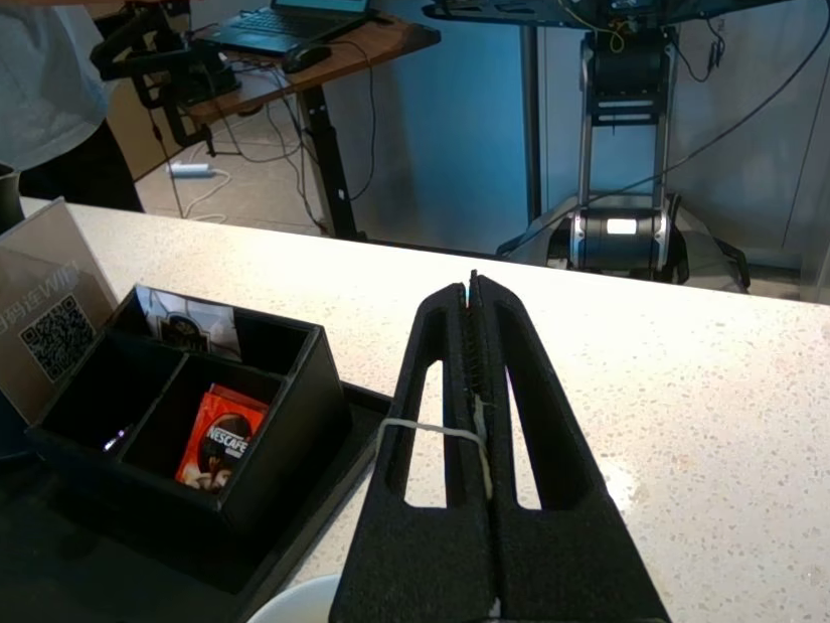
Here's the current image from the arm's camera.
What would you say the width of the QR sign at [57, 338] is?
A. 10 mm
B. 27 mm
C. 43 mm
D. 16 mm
C
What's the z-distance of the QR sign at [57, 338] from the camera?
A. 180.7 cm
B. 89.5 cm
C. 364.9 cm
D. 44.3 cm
D
